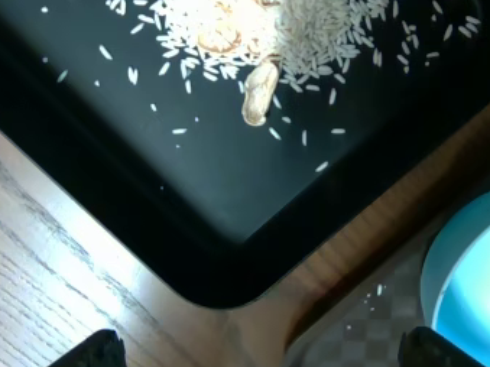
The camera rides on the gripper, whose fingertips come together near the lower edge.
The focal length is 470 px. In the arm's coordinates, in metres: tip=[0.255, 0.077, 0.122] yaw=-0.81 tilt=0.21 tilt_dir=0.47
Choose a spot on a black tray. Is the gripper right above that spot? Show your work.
Black tray: at (218, 207)
Where the gripper would land: (241, 189)
Error right in the image ≈ -0.011 m
Error up in the image ≈ -0.009 m
Image right, in the arm's axes = (cos(yaw), sin(yaw)) = (cos(-0.81), sin(-0.81)) = (0.689, -0.724)
Image up, in the arm's axes = (-sin(yaw), cos(yaw)) = (0.724, 0.689)
Move = error right × image right + error up × image up = -0.011 × (0.689, -0.724) + (-0.009) × (0.724, 0.689) = (-0.014, 0.002) m
Target = tip + move = (0.255, 0.077) + (-0.014, 0.002) = (0.241, 0.079) m
Length of the move = √((-0.014)² + 0.002²) = 0.014 m
Lined up (within 0.02 m)? 0.014 < 0.02, so yes
